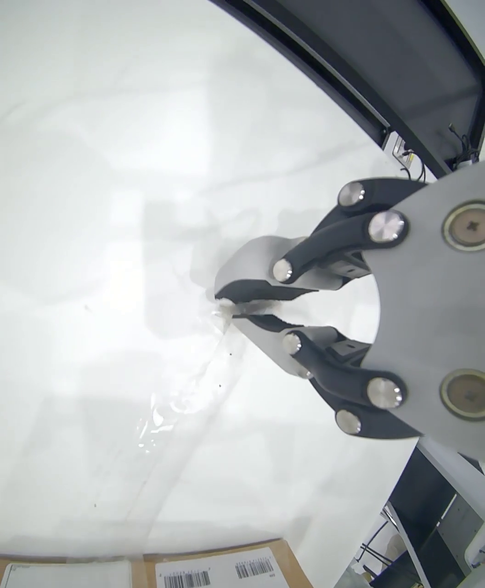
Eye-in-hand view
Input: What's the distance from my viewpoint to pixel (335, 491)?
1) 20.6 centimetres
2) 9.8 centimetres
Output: 1) 20.6 centimetres
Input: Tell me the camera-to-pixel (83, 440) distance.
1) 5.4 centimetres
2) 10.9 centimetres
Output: 2) 10.9 centimetres
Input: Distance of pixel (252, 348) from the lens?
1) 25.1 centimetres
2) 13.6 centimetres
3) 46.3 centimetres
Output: 2) 13.6 centimetres
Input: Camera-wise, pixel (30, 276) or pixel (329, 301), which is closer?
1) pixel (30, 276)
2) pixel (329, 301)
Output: 1) pixel (30, 276)
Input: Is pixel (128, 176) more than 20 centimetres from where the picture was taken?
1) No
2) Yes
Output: 1) No
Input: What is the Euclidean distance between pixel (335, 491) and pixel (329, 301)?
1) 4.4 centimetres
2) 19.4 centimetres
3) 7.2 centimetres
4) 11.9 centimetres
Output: 2) 19.4 centimetres
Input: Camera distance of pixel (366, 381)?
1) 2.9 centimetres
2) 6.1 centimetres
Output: 2) 6.1 centimetres
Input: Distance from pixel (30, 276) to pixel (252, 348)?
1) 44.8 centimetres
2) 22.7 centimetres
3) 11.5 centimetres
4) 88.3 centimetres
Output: 3) 11.5 centimetres
